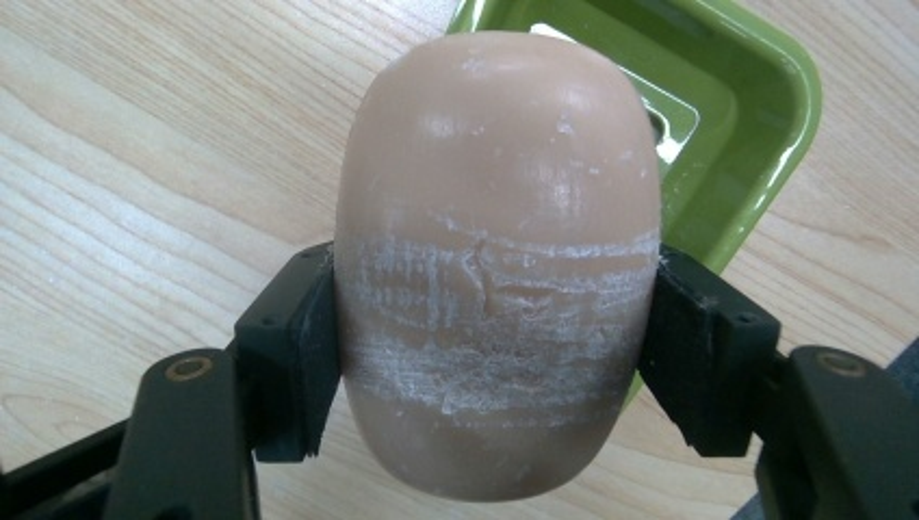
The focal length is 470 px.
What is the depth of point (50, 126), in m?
0.151
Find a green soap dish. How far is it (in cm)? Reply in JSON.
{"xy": [712, 120], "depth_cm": 13.8}
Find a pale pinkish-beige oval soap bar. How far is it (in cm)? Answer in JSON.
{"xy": [497, 261], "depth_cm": 7.0}
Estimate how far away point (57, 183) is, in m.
0.156
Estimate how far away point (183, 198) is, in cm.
15.7
